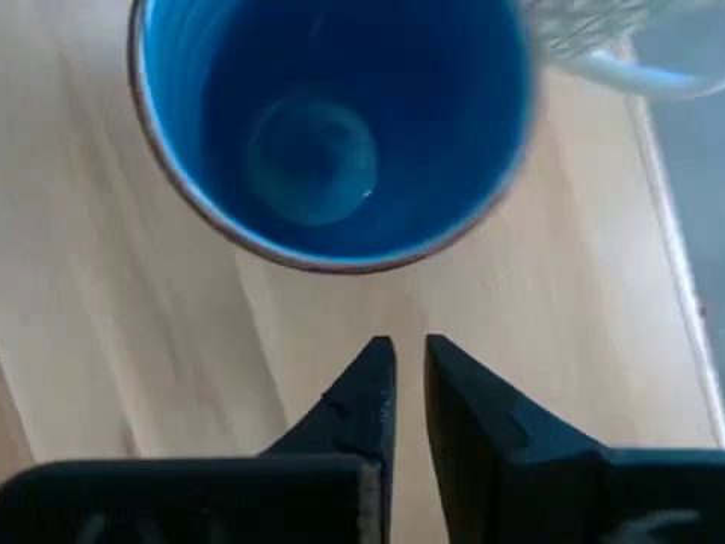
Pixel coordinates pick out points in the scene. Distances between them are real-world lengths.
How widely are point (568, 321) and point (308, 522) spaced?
212 millimetres

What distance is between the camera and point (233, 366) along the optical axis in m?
0.242

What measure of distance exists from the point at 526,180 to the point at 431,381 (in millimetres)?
154

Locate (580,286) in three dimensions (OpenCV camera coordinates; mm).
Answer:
(100, 7, 224)

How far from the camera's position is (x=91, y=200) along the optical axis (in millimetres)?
230

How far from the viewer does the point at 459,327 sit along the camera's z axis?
0.215 m

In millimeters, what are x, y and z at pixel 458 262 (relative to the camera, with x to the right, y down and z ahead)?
(42, -4, 214)

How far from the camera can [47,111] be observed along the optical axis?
0.226m

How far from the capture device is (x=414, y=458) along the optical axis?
212mm

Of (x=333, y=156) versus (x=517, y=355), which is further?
(x=517, y=355)

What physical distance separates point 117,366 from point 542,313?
0.200 meters

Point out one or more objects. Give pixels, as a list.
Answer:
- blue mug (331, 129)

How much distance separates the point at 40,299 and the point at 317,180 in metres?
0.144

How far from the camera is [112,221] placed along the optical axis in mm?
232

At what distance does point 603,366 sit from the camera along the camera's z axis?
0.745 ft

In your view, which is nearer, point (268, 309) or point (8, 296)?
point (268, 309)

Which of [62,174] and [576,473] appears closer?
[576,473]

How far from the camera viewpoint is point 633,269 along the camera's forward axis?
0.751 feet
